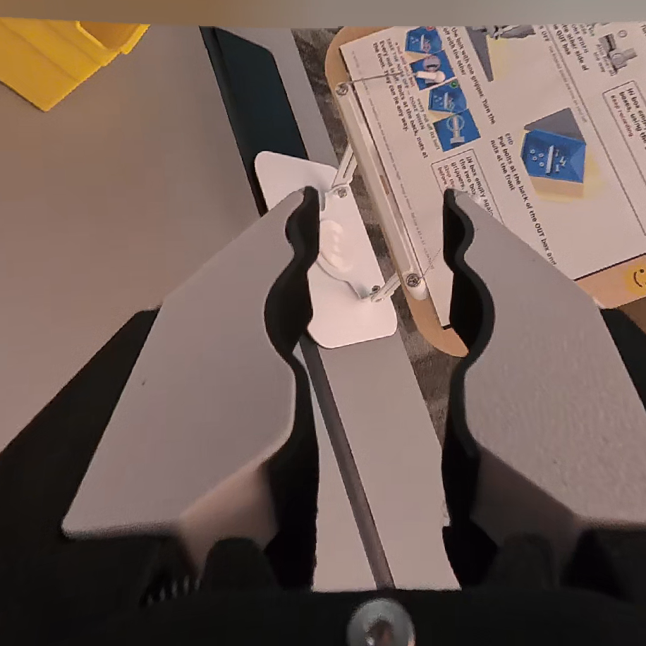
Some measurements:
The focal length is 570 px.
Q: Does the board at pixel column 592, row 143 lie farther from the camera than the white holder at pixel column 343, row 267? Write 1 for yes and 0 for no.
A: 0
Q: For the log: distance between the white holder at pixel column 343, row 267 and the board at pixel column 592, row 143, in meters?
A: I get 0.294 meters.
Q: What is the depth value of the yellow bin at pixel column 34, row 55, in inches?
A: Looks like 15.5 inches.
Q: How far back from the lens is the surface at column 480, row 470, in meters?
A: About 0.072 meters from the camera.
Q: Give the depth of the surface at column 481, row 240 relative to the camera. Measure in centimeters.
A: Roughly 10.6 centimeters from the viewpoint.
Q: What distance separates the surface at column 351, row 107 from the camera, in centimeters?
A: It's roughly 49.5 centimeters from the lens.
